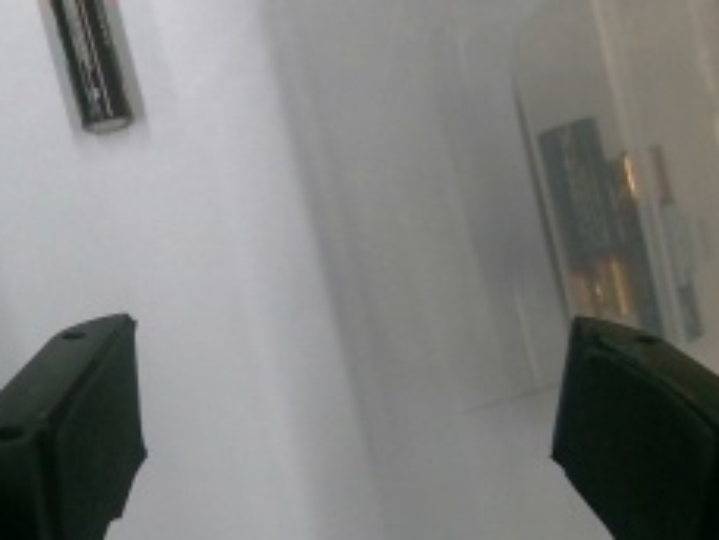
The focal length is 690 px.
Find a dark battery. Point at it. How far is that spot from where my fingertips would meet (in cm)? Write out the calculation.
Where the fingertips would meet: at (347, 384), depth ≈ 11.2 cm
Dark battery: at (108, 102), depth ≈ 17.7 cm
Forward = object depth - fingertip depth = 17.7 - 11.2 = 6.5 cm
Right of the fingertips ≈ -5.7 cm
Down from the fingertips ≈ -7.0 cm
Distance = sqrt(forward^2 + right^2 + down^2) = sqrt(6.5^2 + (-5.7)^2 + (-7.0)^2) = 11.1 cm
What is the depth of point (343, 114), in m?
0.195
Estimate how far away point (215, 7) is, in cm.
18.9
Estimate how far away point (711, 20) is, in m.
0.198
